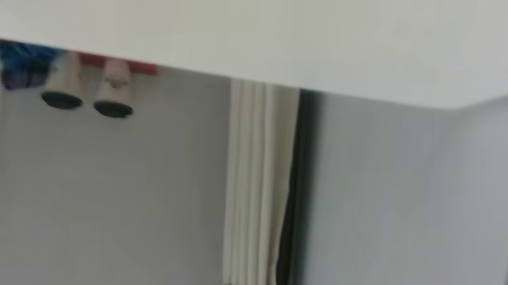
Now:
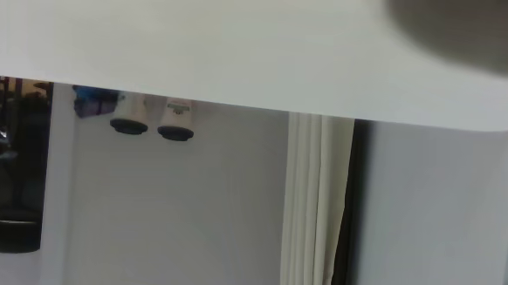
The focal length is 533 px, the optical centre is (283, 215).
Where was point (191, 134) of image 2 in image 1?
[130, 111]
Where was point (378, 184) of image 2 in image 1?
[326, 167]
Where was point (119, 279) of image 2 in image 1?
[49, 264]
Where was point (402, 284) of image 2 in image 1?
[351, 267]
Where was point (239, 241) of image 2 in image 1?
[181, 225]
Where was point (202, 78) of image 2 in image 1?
[152, 33]
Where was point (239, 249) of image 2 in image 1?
[181, 234]
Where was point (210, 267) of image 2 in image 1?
[150, 252]
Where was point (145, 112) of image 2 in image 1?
[79, 85]
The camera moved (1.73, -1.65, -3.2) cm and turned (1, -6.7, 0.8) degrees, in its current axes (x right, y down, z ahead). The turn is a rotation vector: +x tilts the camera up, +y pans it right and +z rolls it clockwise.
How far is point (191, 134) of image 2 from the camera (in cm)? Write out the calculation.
Match in image 1: (130, 111)
Lens distortion: small
With the camera's turn undone = (130, 111) rotated by (-1, 6.7, -0.8) degrees = (195, 125)
Disparity in y = 125 - 134 = -9 px, too small to triangulate
Depth by eye ≈ 145.1 cm
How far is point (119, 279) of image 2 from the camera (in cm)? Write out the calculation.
Match in image 1: (49, 264)
Lens distortion: small
With the camera's turn undone = (49, 264) rotated by (-1, 6.7, -0.8) degrees = (120, 274)
Disparity in y = 274 - 279 = -5 px, too small to triangulate
Depth by eye ≈ 140.7 cm
